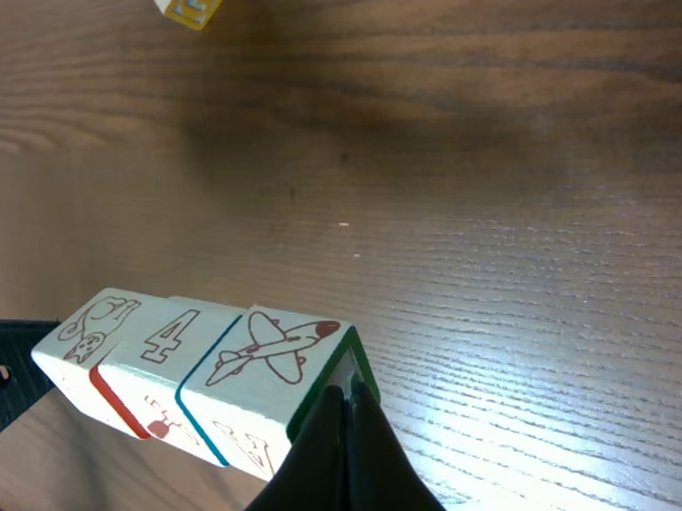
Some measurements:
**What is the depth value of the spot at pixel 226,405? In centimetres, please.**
About 9.1 centimetres.

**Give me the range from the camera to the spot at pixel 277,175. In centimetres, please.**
About 26.1 centimetres.

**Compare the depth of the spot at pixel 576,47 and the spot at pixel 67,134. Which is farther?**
The spot at pixel 67,134.

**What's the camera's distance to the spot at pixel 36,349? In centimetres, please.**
About 12.6 centimetres.

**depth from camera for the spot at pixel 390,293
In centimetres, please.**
About 23.0 centimetres.

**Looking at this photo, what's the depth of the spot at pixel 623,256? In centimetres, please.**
About 17.7 centimetres.

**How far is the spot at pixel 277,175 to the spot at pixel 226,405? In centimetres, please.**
About 18.7 centimetres.

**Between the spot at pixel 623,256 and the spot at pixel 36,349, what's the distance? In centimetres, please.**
About 20.1 centimetres.

